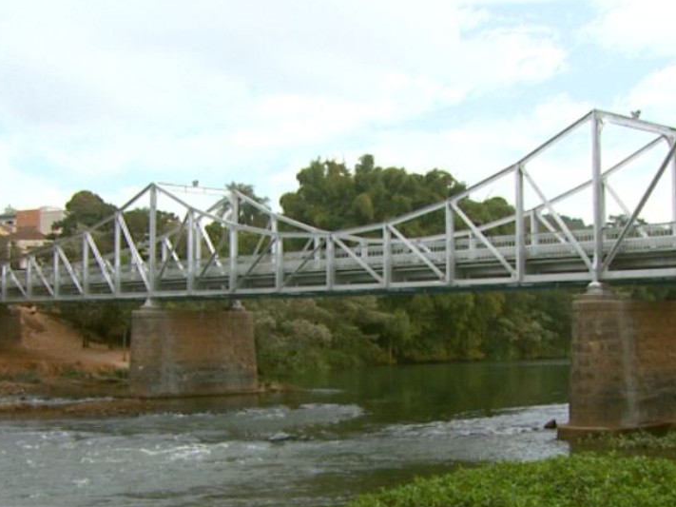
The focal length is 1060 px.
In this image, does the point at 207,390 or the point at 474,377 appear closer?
the point at 207,390

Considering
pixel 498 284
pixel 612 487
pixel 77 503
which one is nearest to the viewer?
pixel 612 487

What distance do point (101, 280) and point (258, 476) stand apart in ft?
148

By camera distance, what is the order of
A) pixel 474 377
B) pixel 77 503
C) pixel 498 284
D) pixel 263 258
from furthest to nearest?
1. pixel 474 377
2. pixel 263 258
3. pixel 498 284
4. pixel 77 503

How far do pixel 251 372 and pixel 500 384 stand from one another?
1563 cm

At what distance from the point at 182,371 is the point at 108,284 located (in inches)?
490

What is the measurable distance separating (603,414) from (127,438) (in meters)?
17.3

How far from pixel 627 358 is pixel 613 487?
62.4 feet

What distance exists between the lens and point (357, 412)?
4982 cm

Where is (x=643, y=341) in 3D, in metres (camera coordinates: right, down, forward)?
(10.94, 3.14, 37.69)

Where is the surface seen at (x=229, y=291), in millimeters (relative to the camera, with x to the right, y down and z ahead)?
(-6160, 2163, 60820)

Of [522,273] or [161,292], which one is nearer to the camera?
[522,273]

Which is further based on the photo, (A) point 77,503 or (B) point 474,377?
(B) point 474,377

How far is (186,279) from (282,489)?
3898 centimetres

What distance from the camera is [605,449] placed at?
3253 cm

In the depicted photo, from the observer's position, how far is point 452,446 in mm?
35227

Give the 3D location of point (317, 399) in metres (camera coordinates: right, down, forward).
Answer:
(-1.12, 7.90, 57.51)

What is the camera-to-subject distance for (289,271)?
5859cm

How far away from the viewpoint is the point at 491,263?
1797 inches

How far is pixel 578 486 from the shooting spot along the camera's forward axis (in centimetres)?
1906

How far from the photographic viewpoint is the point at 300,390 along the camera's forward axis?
2515 inches

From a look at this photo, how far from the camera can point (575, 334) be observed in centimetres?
3791

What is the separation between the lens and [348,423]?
44544mm
